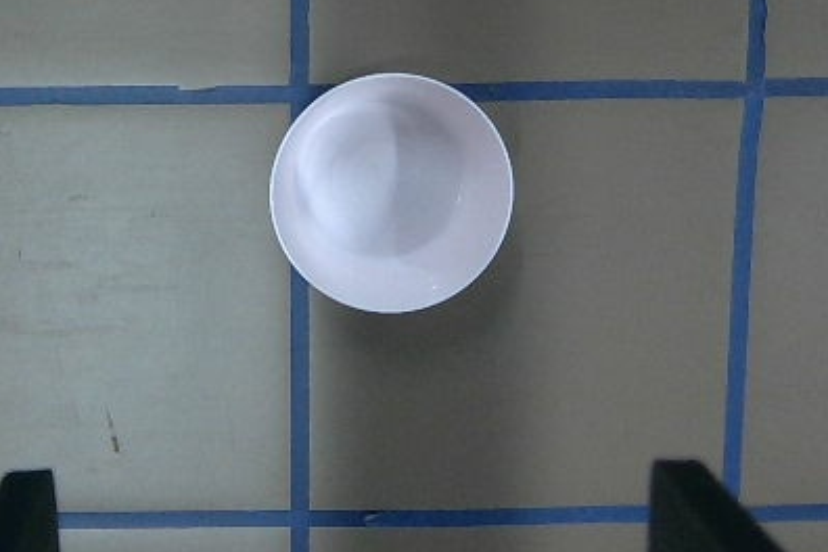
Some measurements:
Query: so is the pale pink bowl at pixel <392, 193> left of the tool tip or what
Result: Nope.
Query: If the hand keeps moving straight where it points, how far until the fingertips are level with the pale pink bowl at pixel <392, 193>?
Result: Still 0.357 meters.
